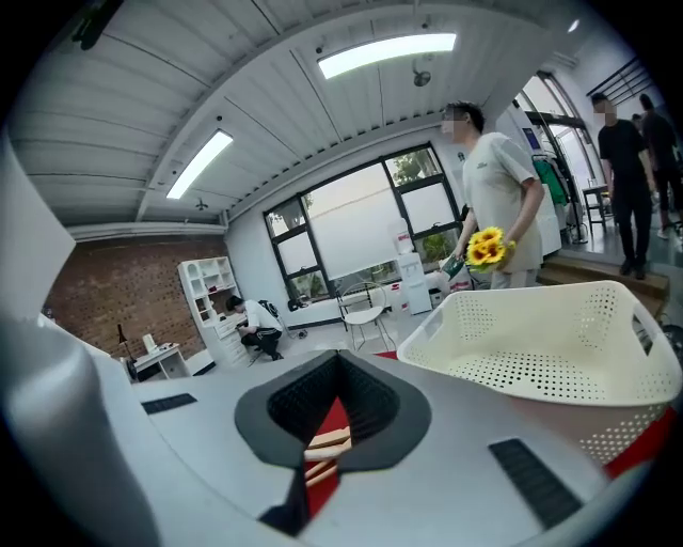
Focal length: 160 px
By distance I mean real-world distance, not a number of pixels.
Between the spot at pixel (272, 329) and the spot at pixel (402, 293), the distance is 1.9 meters.
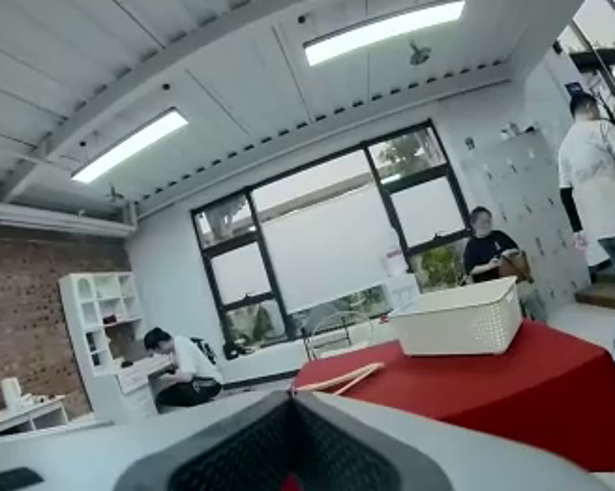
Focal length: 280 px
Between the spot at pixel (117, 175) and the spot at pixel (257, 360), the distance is 2.9 meters.
